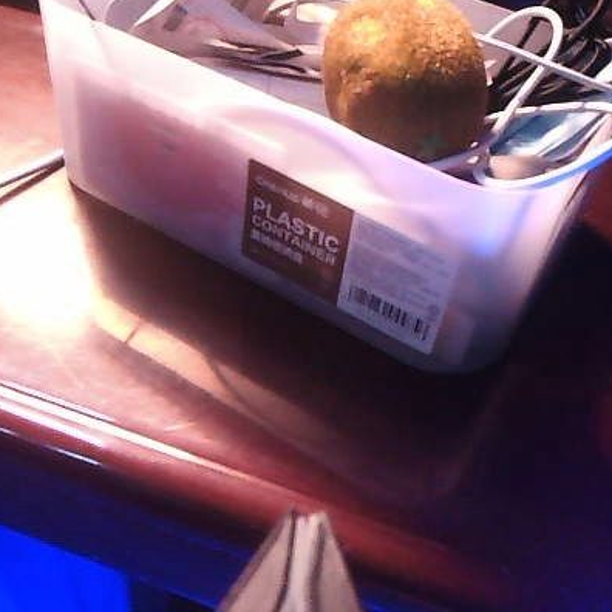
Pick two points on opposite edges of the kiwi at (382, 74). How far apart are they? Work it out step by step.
True size ≈ 5.8 cm
Edge pixels: (323, 74), (486, 74)
Size in the image = 486 − 323 = 163 px
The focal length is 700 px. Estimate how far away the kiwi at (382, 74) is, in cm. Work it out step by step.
Distance from the camera = focal length × true size / size in the image = 700 × 5.8 / 163 = 24.9 cm
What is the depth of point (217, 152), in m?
0.26
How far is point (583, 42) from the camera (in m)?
0.30
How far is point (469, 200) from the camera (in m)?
0.21
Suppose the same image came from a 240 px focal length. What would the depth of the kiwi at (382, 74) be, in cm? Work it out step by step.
Distance from the camera = focal length × true size / size in the image = 240 × 5.8 / 163 = 8.5 cm
